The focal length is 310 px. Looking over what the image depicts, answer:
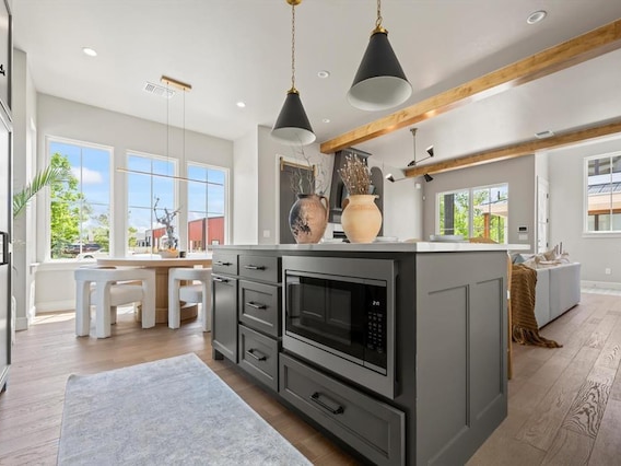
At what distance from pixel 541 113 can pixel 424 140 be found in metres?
1.96

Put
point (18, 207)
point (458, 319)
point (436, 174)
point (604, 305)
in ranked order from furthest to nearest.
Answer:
point (436, 174) → point (604, 305) → point (18, 207) → point (458, 319)

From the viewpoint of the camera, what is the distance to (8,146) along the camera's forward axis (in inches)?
80.0

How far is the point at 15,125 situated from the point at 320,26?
137 inches

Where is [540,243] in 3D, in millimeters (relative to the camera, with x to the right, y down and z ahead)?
(5447, 243, 7065)

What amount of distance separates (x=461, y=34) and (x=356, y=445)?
3.57 metres

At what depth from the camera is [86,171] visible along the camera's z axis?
4.96m

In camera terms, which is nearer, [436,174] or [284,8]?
[284,8]

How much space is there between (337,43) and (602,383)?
11.8 ft

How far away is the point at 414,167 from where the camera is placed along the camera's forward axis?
818 cm

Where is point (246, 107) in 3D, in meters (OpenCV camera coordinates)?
(-0.97, -1.93, 4.83)

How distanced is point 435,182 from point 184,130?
658 cm

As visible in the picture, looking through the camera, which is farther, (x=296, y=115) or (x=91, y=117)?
(x=91, y=117)

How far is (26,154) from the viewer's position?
145 inches

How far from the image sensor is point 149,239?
5.42 metres

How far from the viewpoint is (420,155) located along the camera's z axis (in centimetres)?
723

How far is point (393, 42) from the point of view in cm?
315

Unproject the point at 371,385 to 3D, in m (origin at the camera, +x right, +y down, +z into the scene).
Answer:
(0.23, 0.57, 1.14)

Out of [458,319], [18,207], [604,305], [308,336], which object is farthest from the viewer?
[604,305]

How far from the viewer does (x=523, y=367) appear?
227 cm

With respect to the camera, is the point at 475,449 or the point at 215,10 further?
the point at 215,10

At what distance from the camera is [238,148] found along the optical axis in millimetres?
6207

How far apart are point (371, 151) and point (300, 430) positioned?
20.9 feet
